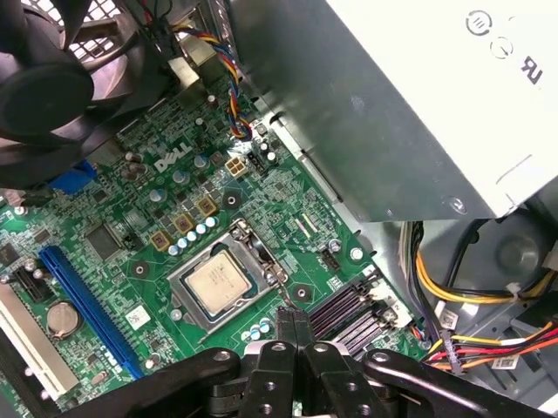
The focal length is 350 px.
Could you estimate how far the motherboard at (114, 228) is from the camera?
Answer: Approximately 23 cm.
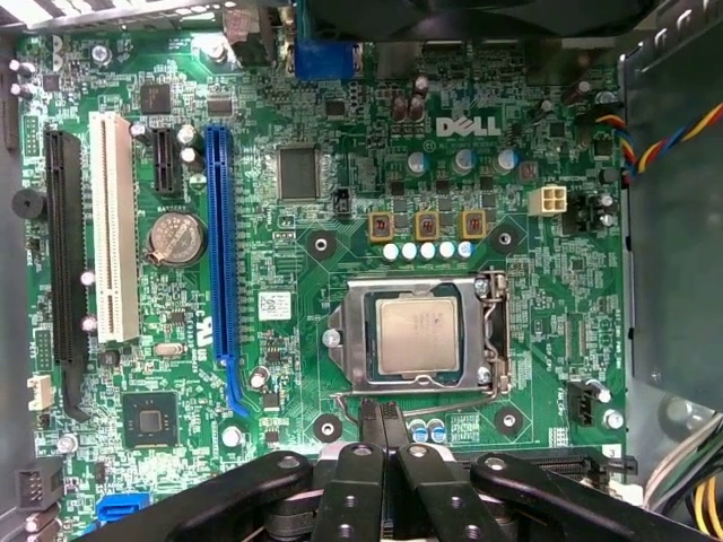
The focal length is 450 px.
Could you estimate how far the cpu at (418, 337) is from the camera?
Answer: Approximately 18 cm.
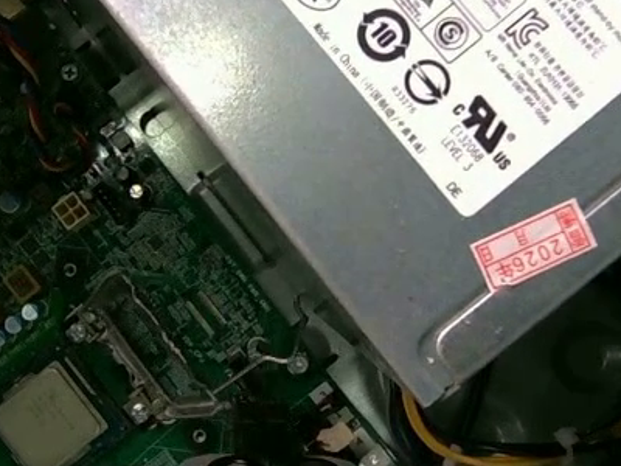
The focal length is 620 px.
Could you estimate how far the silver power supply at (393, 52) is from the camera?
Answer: Approximately 8 cm.
